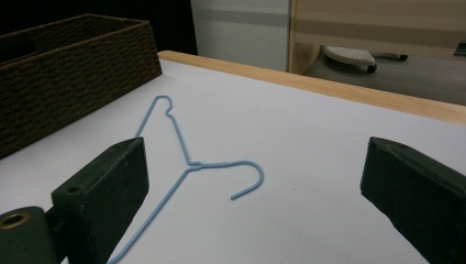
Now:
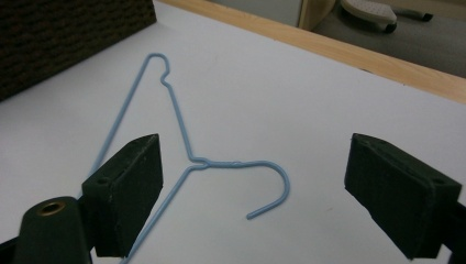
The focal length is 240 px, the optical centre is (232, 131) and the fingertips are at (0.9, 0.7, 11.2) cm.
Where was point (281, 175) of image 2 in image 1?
[257, 169]
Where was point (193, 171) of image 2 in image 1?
[191, 171]
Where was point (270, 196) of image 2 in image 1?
[249, 182]
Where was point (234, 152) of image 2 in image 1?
[222, 156]
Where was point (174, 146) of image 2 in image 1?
[175, 157]
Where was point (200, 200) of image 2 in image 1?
[195, 191]
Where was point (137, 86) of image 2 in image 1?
[148, 119]
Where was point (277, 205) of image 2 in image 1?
[254, 188]
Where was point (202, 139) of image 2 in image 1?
[198, 149]
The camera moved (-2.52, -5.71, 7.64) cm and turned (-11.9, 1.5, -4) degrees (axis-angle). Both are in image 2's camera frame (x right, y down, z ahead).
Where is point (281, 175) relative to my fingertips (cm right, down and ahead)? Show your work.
Same point in image 1: (257, 169)
Lens distortion: small
With the camera's turn undone = (257, 169) rotated by (11.9, -1.5, 4) degrees = (249, 120)
Shift in y = 120 - 175 = -55 px
Pixels from centre = 120 - 131 = -11 px
Depth = (focal length × move down - pixels from centre × move ahead) / shift = (240 × (-5.71) - (-11) × 7.64) / (-55) = (-1370.4 - (-84.04)) / (-55) = -1286.36 / (-55) = 23.4 cm
Right of the camera = (x - centre x) × depth / focal length = (281 - 232) × 23.4 / 240 = 4.8 cm
Down from the camera = (y - centre y) × depth / focal length = (175 - 131) × 23.4 / 240 = 4.3 cm
From the fingertips = (right, down, depth) - fingertips = (4.8, 4.3, 23.4) - (0.9, 0.7, 11.2) = (3.9, 3.6, 12.2) cm
Between the fingers? no
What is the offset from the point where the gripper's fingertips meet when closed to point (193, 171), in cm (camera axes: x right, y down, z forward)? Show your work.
Same point in image 1: (191, 171)
Lens distortion: small
With the camera's turn undone = (191, 171) rotated by (11.9, -1.5, 4) degrees = (184, 118)
Shift in y = 118 - 171 = -53 px
Pixels from centre = 118 - 131 = -13 px
Depth = (focal length × move down - pixels from centre × move ahead) / shift = (240 × (-5.71) - (-13) × 7.64) / (-53) = (-1370.4 - (-99.32)) / (-53) = -1271.08 / (-53) = 24.0 cm
Right of the camera = (x - centre x) × depth / focal length = (193 - 232) × 24.0 / 240 = -3.9 cm
Down from the camera = (y - centre y) × depth / focal length = (171 - 131) × 24.0 / 240 = 4.0 cm
From the fingertips = (right, down, depth) - fingertips = (-3.9, 4.0, 24.0) - (0.9, 0.7, 11.2) = (-4.8, 3.3, 12.8) cm
Between the fingers? no
